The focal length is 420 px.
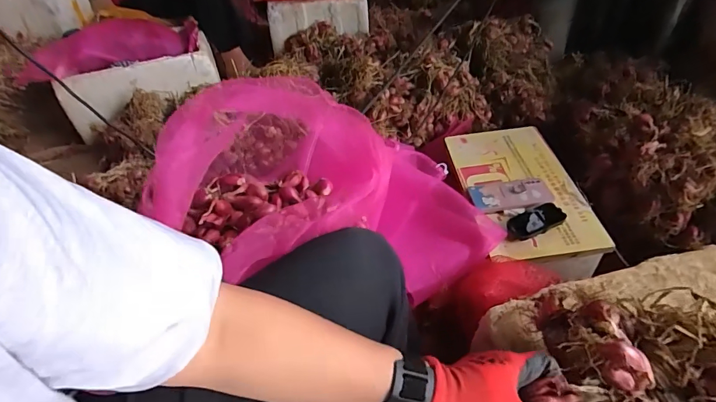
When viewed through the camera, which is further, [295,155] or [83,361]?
[295,155]

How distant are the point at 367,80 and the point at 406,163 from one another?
0.415 metres

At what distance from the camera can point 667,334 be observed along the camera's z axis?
0.421 meters

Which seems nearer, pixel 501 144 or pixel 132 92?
pixel 501 144

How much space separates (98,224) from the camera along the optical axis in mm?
239

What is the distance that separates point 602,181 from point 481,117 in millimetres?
391

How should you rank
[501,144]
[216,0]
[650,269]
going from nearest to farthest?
[650,269]
[501,144]
[216,0]

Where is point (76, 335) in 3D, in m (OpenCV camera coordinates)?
(-0.146, 0.070, 0.216)

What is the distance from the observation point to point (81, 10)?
2130 mm

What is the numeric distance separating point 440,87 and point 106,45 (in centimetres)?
109.9

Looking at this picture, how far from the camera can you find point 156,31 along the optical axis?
139.5 centimetres

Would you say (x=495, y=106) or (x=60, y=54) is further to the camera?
(x=60, y=54)

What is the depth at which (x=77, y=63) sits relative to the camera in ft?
4.492

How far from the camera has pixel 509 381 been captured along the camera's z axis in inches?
15.11

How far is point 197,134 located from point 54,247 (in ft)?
0.942

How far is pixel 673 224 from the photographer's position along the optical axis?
0.866 m

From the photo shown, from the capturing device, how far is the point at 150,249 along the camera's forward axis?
26.9cm

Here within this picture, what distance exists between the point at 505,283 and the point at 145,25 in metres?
1.377

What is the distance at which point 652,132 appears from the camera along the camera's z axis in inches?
36.32

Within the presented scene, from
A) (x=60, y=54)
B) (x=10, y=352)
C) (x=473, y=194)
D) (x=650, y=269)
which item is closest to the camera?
(x=10, y=352)

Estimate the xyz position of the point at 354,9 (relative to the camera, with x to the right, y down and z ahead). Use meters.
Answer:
(-0.015, -0.754, 1.640)

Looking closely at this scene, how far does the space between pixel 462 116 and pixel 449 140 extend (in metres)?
0.142

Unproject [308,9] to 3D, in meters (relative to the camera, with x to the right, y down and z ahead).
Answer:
(-0.190, -0.742, 1.612)
